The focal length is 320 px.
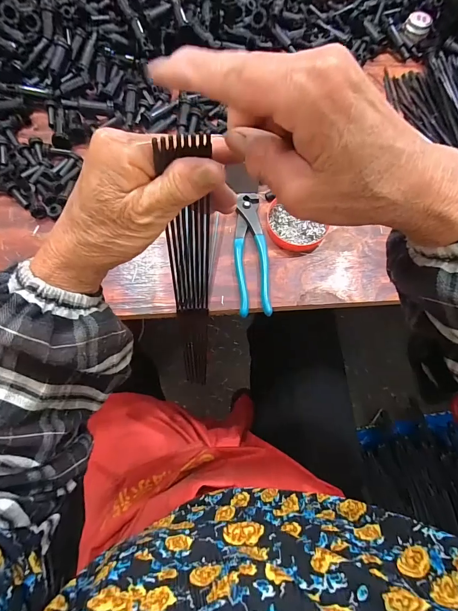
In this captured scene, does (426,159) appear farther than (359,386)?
No

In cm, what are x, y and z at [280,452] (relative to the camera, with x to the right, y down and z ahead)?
(7.8, 21.9, 48.3)

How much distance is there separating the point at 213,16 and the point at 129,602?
0.69 metres

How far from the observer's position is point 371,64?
530 millimetres

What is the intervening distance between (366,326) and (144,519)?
98.8 cm

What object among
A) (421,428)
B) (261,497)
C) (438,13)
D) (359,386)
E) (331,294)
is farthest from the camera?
(359,386)

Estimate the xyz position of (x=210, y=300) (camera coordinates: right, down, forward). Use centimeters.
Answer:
(-2.1, -0.6, 38.6)

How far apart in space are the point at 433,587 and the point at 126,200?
0.29 metres

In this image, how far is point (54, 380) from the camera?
22.7 centimetres

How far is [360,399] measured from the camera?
3.801 ft

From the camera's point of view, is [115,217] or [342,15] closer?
[115,217]

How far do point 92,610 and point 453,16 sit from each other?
829 mm

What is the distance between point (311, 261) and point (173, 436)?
37.6 centimetres

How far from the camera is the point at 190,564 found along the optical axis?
219 millimetres

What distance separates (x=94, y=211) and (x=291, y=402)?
1.403 ft

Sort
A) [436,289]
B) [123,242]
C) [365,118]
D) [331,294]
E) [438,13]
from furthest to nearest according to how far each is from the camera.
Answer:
[438,13], [331,294], [123,242], [436,289], [365,118]

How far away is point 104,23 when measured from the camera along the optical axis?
0.50 metres

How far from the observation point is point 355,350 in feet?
3.79

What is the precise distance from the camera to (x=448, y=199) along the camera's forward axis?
0.15 m

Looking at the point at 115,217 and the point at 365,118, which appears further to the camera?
the point at 115,217

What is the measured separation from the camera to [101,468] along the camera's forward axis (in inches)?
19.65

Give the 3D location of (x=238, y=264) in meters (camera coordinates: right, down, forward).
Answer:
(0.012, -0.050, 0.392)

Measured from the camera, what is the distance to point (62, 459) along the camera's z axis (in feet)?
0.82
